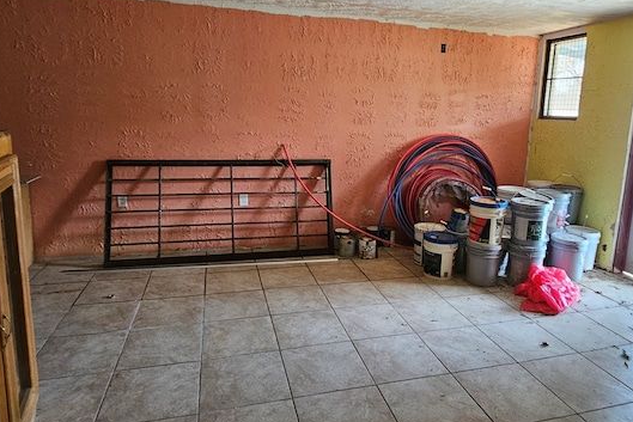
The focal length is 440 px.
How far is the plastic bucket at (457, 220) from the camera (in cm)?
414.8
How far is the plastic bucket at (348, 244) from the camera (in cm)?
439.8
